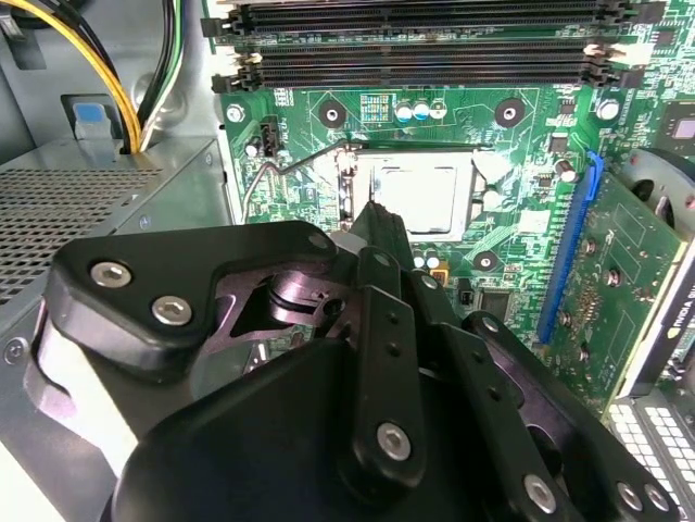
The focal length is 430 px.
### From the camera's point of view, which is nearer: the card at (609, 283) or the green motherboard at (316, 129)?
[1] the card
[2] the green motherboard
1

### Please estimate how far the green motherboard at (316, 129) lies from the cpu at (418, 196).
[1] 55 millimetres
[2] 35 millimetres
1

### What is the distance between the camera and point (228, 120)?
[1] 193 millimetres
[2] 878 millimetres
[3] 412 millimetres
1

